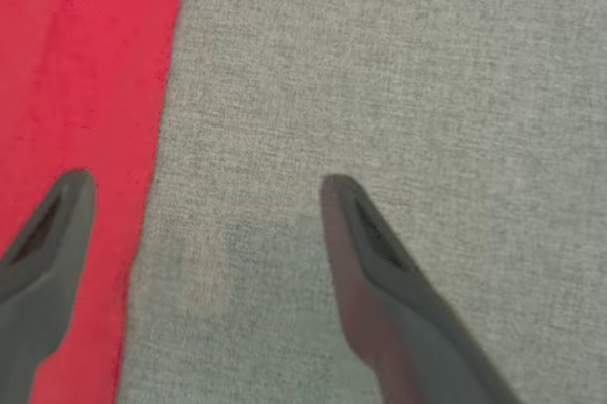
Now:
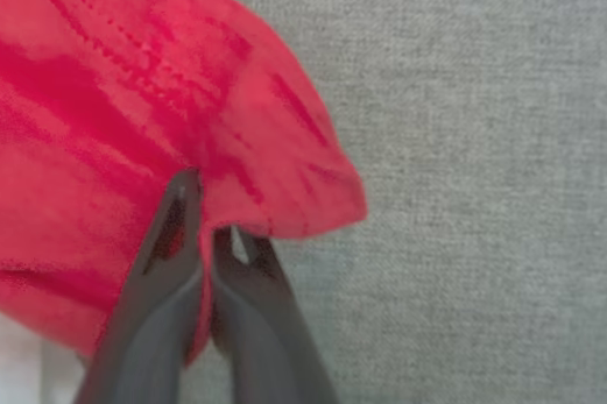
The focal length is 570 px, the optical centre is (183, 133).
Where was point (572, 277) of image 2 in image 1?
out of view
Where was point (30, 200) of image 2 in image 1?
out of view
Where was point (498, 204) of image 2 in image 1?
out of view
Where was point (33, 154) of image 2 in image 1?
out of view
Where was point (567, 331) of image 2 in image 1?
out of view
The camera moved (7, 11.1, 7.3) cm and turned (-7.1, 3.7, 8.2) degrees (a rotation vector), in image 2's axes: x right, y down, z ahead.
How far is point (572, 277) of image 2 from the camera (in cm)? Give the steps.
Match in image 1: out of view, so can't triangulate
Depth by eye ≈ 12.0 cm
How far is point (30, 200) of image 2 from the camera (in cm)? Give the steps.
Match in image 1: out of view, so can't triangulate
Depth by eye ≈ 11.9 cm
